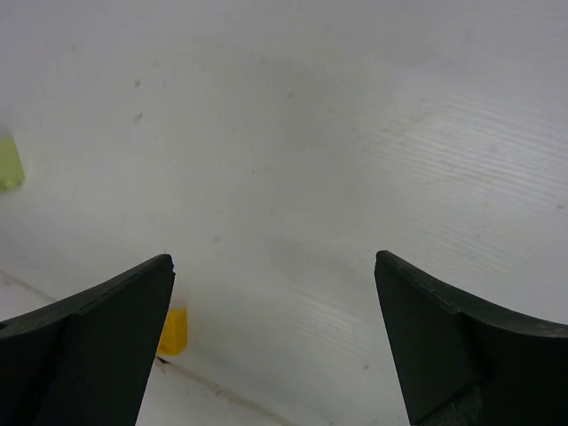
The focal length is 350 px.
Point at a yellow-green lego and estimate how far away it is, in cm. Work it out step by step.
Location: (11, 166)
Endpoints: (11, 138), (11, 188)
Apparent size = 188 - 138 = 50 px
Actual size ~ 4.6 cm
Distance = focal length * actual size / apparent size = 350 * 4.6 / 50 = 32.2 cm
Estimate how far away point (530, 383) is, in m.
0.056
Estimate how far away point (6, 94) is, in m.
0.314
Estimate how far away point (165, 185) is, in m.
0.285
